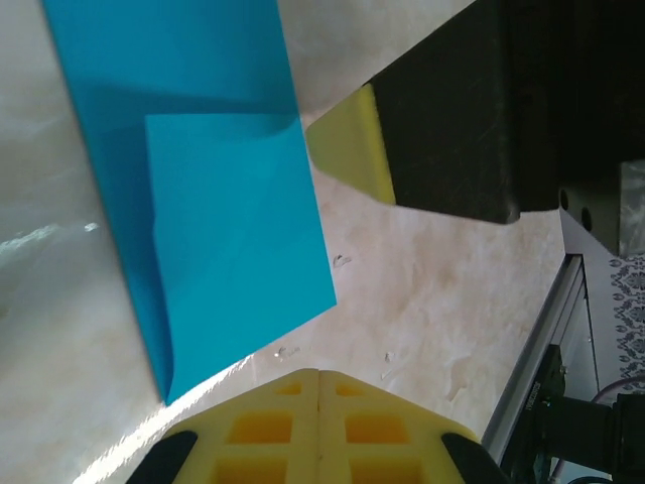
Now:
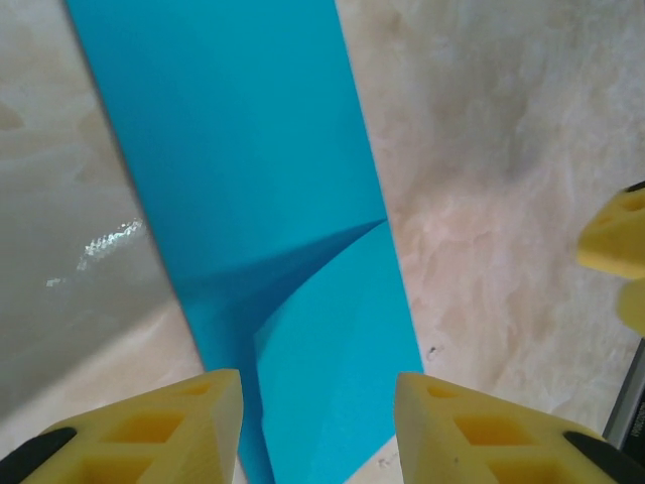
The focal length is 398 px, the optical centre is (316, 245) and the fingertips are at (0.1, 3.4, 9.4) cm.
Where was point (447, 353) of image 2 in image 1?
[354, 266]
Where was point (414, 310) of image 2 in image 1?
[323, 213]
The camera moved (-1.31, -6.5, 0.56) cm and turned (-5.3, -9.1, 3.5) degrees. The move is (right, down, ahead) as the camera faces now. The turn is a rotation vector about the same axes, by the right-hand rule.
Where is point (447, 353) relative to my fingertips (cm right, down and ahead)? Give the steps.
In image 1: (354, 266)
Lens distortion: small
With the camera's turn undone = (354, 266) rotated by (5.3, 9.1, -3.5) degrees = (419, 225)
Disparity in y = 225 - 353 = -128 px
Pixels from centre = 225 - 245 = -20 px
Depth = (focal length × move down - pixels from centre × move ahead) / disparity = (398 × (-6.5) - (-20) × 0.56) / (-128) = (-2587 - (-11.2)) / (-128) = -2575.8 / (-128) = 20.1 cm
Right of the camera = (x - centre x) × depth / focal length = (447 - 316) × 20.1 / 398 = 6.6 cm
Down from the camera = (y - centre y) × depth / focal length = (353 - 245) × 20.1 / 398 = 5.5 cm
From the fingertips = (right, down, depth) - fingertips = (6.6, 5.5, 20.1) - (0.1, 3.4, 9.4) = (6.5, 2.1, 10.7) cm
Between the fingers? no
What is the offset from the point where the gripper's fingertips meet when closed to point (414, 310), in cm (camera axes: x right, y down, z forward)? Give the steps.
In image 1: (323, 213)
Lens distortion: small
With the camera's turn undone = (323, 213) rotated by (5.3, 9.1, -3.5) degrees = (384, 172)
Disparity in y = 172 - 310 = -138 px
Pixels from centre = 172 - 245 = -73 px
Depth = (focal length × move down - pixels from centre × move ahead) / disparity = (398 × (-6.5) - (-73) × 0.56) / (-138) = (-2587 - (-40.88)) / (-138) = -2546.12 / (-138) = 18.5 cm
Right of the camera = (x - centre x) × depth / focal length = (414 - 316) × 18.5 / 398 = 4.6 cm
Down from the camera = (y - centre y) × depth / focal length = (310 - 245) × 18.5 / 398 = 3.0 cm
From the fingertips = (right, down, depth) - fingertips = (4.6, 3.0, 18.5) - (0.1, 3.4, 9.4) = (4.5, -0.4, 9.1) cm
Between the fingers? no
